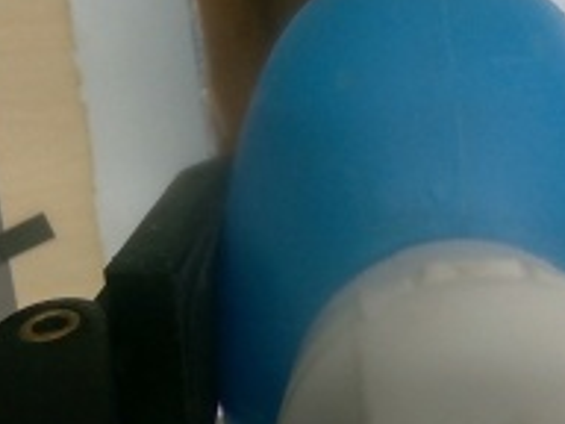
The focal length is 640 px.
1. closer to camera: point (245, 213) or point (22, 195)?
Point (245, 213) is nearer.
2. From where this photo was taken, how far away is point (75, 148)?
The camera is 47.7 centimeters from point (75, 148).
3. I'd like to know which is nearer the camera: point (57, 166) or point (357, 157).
Point (357, 157), by the look of it.
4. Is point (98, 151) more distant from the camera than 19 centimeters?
Yep
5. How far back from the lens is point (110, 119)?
Looks like 46.1 centimeters.
